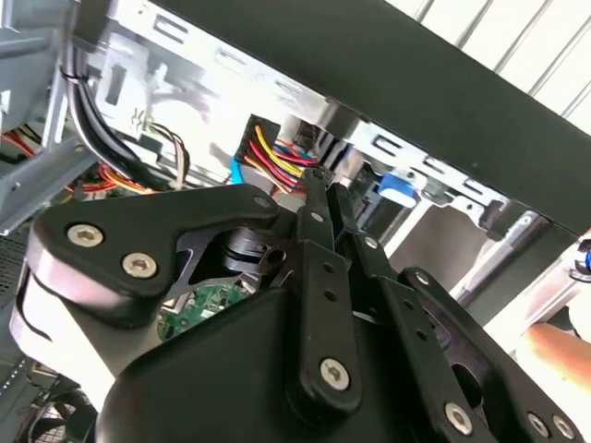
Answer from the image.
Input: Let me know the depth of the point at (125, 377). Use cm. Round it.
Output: About 6 cm.
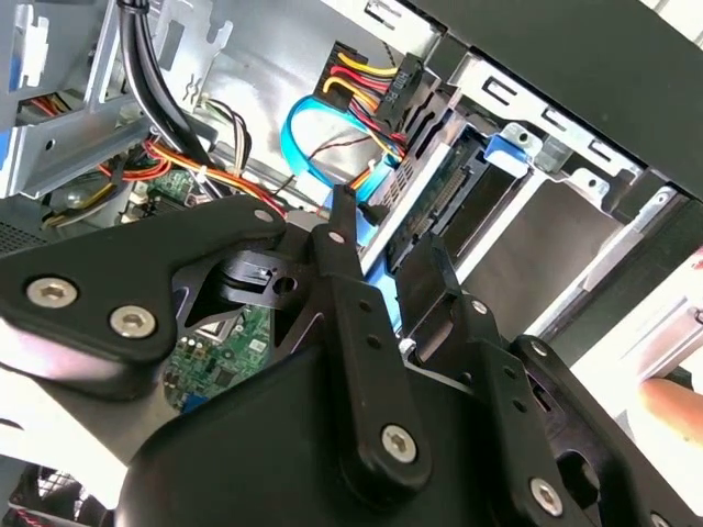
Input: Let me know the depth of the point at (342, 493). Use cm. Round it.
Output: About 6 cm.
